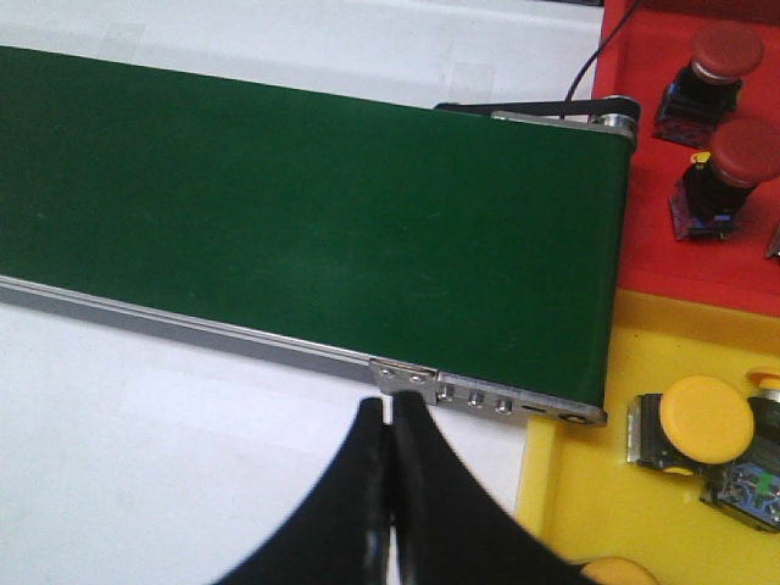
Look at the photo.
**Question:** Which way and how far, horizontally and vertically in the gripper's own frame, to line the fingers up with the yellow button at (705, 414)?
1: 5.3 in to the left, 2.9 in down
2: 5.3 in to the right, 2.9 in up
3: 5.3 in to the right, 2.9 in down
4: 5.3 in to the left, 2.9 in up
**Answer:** 3

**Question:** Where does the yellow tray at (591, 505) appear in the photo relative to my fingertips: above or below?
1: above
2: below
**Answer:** 2

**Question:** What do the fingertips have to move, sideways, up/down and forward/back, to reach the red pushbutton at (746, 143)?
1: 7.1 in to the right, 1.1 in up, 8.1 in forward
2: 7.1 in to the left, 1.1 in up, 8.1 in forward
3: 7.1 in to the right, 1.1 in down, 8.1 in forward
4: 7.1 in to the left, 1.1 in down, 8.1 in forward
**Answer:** 1

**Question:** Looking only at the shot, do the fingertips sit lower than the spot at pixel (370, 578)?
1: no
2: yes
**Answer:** 1

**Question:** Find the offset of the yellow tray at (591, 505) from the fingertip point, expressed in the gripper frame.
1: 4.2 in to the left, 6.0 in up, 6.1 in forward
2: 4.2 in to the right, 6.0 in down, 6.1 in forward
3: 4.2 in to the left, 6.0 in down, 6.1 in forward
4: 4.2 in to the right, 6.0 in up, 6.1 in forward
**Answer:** 2

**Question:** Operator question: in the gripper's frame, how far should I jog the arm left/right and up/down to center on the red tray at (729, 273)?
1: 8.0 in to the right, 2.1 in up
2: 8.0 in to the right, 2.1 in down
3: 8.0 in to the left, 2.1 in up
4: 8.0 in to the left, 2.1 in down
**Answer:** 2

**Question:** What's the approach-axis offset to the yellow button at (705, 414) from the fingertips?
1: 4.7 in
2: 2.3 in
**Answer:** 1

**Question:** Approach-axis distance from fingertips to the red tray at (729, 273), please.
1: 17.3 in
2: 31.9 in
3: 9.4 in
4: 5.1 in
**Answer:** 3

